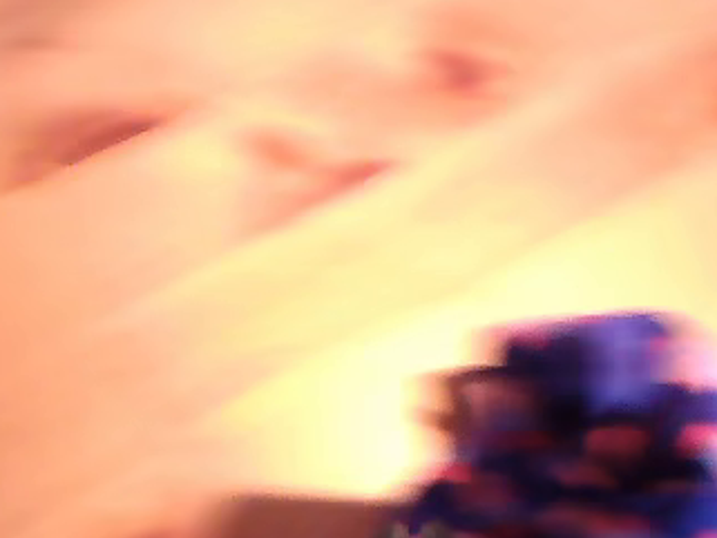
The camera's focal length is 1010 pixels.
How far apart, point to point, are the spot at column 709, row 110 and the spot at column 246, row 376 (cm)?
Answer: 18.6 cm
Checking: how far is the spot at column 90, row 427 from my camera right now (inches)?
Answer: 11.1 in
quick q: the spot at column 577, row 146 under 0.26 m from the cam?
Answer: no
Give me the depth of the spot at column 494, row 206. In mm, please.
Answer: 327 mm
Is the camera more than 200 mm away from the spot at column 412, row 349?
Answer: yes
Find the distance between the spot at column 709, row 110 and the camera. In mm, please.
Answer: 352 mm
